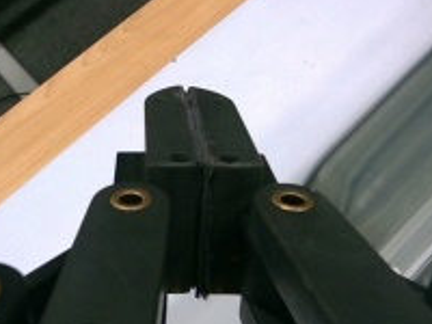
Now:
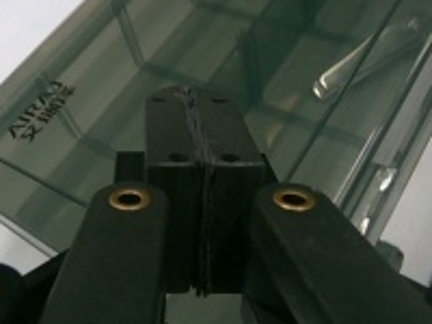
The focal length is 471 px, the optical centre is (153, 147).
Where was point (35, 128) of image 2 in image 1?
hidden
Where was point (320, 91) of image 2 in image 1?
out of view
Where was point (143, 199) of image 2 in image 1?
on the gripper
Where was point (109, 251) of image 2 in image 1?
on the gripper
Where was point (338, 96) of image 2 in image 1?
out of view
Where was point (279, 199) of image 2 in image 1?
on the gripper
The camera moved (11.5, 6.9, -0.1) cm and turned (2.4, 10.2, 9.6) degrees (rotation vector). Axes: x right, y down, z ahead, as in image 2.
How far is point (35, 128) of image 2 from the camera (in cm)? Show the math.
In image 1: hidden, so can't triangulate
Depth ≈ 19.2 cm
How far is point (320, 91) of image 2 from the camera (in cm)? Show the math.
In image 1: out of view, so can't triangulate
Depth ≈ 19.3 cm
